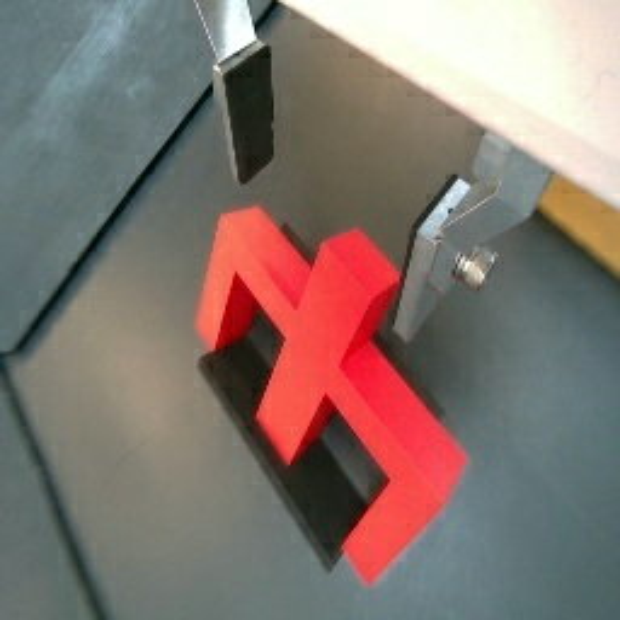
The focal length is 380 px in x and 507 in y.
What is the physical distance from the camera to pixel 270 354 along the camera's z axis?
259mm

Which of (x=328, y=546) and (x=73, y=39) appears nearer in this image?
(x=328, y=546)

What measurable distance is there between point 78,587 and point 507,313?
0.318 m

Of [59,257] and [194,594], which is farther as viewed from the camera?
[59,257]

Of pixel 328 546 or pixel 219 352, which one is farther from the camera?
pixel 219 352

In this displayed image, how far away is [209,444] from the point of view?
0.265m

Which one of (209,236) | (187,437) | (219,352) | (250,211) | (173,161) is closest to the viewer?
(250,211)

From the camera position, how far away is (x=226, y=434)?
263 millimetres

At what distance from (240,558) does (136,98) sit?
27.2 cm

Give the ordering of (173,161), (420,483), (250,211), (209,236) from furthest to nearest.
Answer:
1. (173,161)
2. (209,236)
3. (250,211)
4. (420,483)

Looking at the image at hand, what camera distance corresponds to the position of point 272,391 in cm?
21.4

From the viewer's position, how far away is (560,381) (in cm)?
21.8

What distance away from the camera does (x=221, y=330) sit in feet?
0.779

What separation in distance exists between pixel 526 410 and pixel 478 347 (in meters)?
0.037

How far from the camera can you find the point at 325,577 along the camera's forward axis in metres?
0.230

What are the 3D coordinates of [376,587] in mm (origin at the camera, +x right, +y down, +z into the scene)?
(44, 123, 222)

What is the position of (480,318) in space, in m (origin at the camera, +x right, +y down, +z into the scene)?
(0.111, 0.004, 0.235)

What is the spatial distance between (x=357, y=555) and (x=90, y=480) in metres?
0.208

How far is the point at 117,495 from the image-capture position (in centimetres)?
27.6

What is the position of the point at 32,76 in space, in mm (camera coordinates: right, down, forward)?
(-202, -131, 280)

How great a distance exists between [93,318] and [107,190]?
81 mm

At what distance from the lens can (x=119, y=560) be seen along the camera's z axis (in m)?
0.266

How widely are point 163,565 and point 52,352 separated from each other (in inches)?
6.56
